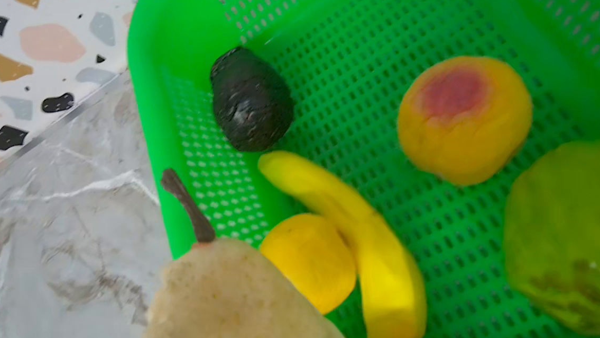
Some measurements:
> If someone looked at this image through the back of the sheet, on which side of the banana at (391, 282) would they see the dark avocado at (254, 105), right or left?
right
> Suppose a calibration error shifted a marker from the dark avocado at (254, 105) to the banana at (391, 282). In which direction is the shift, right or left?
right
